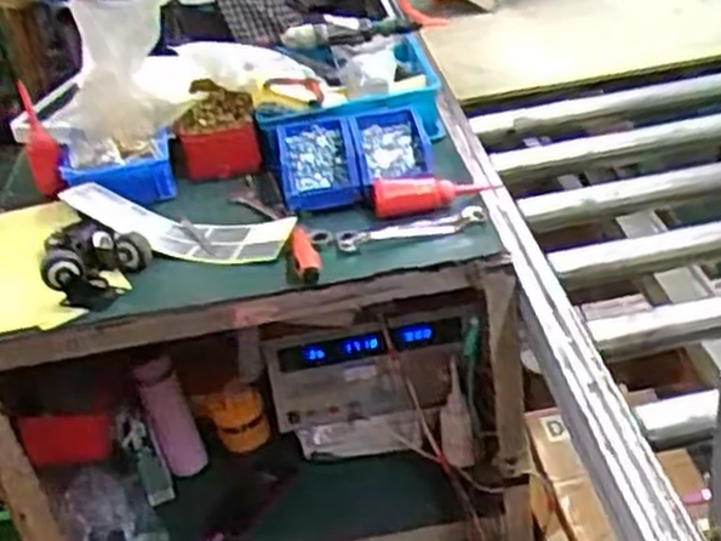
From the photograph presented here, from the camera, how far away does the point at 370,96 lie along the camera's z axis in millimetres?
1283

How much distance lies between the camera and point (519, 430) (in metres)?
1.200

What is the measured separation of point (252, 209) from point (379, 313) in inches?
9.50

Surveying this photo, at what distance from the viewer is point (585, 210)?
1.267 metres

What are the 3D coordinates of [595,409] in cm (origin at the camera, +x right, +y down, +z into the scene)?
(22.7, 13.4, 89.6)

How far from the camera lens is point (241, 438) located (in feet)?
4.618

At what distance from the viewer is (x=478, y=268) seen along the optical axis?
107.6cm

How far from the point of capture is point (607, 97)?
1.470 metres

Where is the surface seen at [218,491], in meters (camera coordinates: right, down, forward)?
(-0.222, 0.346, 1.478)

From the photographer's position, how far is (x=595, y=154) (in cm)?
137.4

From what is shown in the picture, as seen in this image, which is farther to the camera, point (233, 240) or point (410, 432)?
point (410, 432)

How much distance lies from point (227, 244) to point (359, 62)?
37.7 centimetres

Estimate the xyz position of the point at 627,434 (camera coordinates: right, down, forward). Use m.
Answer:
(0.249, 0.153, 0.866)

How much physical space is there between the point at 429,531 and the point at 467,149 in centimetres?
55.6

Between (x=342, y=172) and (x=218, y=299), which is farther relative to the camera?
(x=342, y=172)

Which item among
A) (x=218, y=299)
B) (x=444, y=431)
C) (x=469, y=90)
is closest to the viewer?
(x=218, y=299)

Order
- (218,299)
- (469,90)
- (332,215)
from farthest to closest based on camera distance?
(469,90)
(332,215)
(218,299)

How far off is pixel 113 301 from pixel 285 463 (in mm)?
486

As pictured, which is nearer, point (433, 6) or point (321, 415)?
point (321, 415)

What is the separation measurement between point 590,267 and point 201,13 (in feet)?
3.177

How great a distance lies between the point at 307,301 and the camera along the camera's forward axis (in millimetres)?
1075

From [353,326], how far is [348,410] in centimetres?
14.3

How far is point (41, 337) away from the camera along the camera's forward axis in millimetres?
1077
